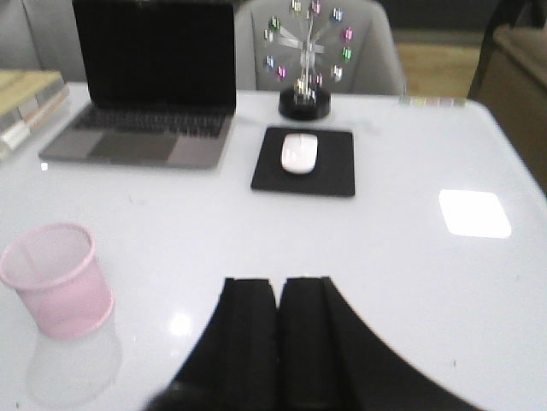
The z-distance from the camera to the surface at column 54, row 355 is 44.3 cm.
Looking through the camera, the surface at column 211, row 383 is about 7.5 cm away.
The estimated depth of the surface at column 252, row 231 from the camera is 58.5 cm.
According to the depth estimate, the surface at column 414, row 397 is 6.9 cm from the camera.
